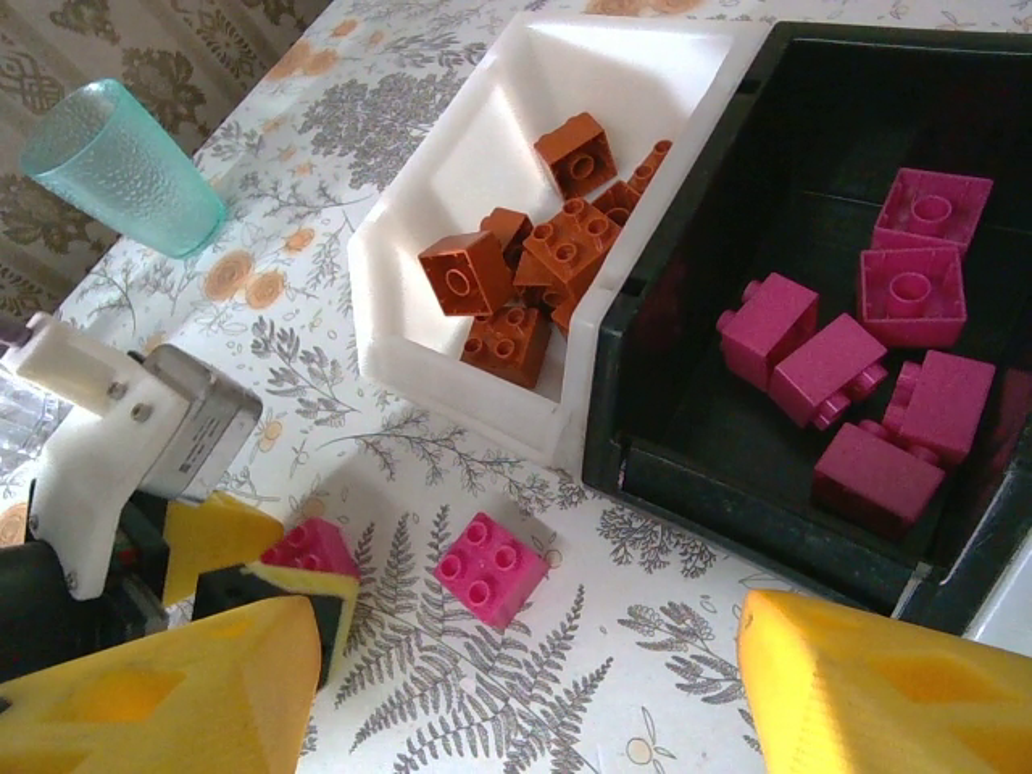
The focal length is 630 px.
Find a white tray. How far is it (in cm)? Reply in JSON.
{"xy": [657, 79], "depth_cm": 27.2}
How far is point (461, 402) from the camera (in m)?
0.257
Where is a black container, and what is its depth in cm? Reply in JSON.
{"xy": [836, 105], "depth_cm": 23.7}
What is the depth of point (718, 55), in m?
0.246
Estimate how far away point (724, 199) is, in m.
0.223
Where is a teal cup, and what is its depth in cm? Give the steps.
Pixel: (99, 149)
Edge pixels: (91, 215), (169, 138)
Size in pixels = √((169 - 91)² + (215 - 138)²) = 110 px
Real size ≈ 6.7 cm
Distance from the camera = focal length · real size / size in pixels = 630 · 6.7 / 110 = 38.4 cm
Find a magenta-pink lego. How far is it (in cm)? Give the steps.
Pixel: (489, 568)
Edge pixels: (453, 543), (524, 599)
Size in pixels = √((524 - 453)² + (599 - 543)²) = 90 px
Real size ≈ 3.5 cm
Distance from the camera = focal length · real size / size in pixels = 630 · 3.5 / 90 = 24.5 cm
